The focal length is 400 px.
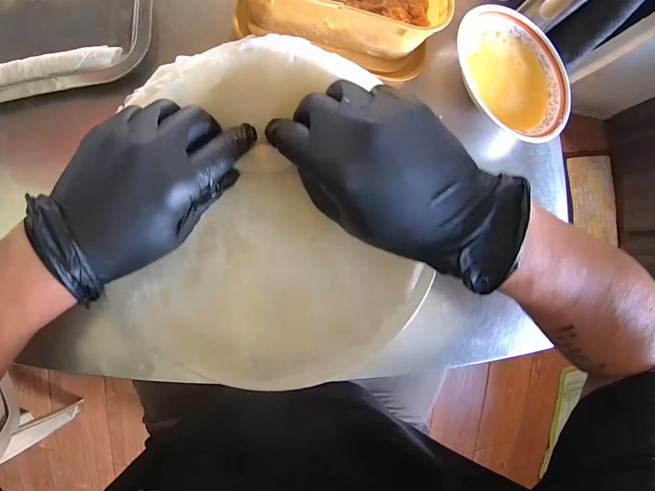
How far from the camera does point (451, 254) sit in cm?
20.9

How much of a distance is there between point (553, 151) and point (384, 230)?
24.3 cm

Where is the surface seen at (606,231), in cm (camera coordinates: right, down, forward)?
(112.5, -1.9, 129.8)

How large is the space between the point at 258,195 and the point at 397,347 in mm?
298

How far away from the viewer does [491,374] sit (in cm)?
121.4

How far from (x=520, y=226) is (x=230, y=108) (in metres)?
0.20

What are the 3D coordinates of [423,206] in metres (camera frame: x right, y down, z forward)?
(0.050, -0.019, 0.201)

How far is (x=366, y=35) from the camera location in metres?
0.26

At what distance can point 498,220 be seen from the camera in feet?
0.66

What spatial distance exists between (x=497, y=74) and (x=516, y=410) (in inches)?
53.83

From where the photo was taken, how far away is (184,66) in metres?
0.24

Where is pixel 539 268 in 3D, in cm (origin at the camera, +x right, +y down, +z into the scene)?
(12.5, 1.6, 20.9)

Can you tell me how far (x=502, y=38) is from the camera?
0.30m

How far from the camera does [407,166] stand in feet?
0.66

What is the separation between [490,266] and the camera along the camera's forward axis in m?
0.20

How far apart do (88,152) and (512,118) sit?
325 mm

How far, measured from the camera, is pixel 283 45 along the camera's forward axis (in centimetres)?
25.8
